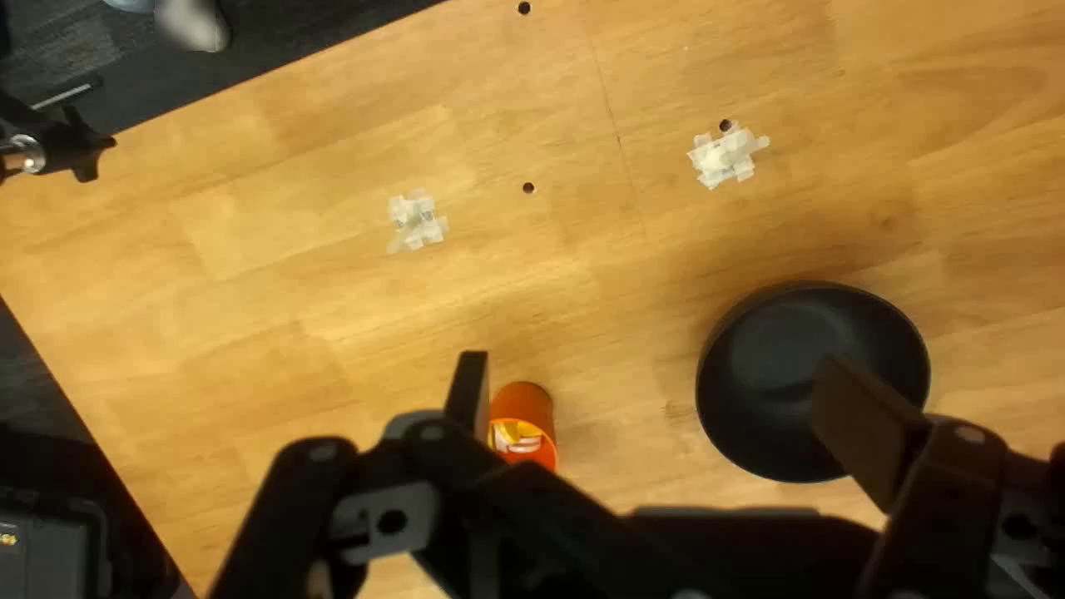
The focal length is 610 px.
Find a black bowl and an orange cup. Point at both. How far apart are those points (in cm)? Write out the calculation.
Black bowl: pixel (774, 365), depth ~ 52.6 cm
Orange cup: pixel (522, 398), depth ~ 53.4 cm
Offset in the image plane ~ 21.9 cm
Depth offset = 53.4 - 52.6 = 0.8 cm
Straight-line distance = sqrt(offset in the image plane**2 + depth offset**2) = sqrt(21.9**2 + 0.8**2) = 21.9 cm
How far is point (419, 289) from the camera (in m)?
0.546
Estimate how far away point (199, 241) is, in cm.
55.2
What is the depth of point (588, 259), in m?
0.519
